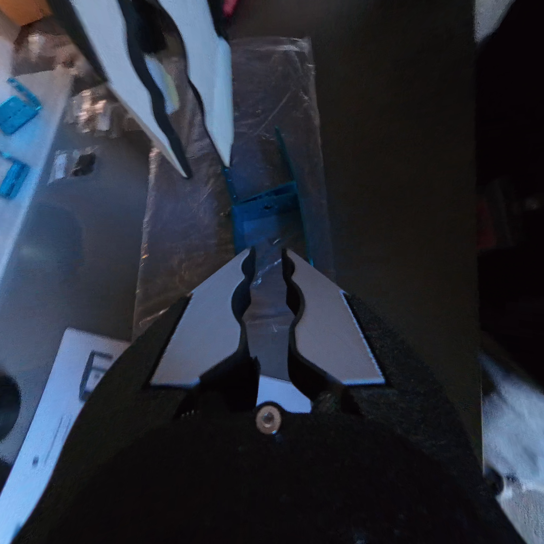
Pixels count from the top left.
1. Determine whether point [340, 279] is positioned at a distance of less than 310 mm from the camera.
Yes.
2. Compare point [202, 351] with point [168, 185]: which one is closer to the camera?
It's point [202, 351].
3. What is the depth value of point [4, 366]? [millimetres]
I'd say 213 mm.
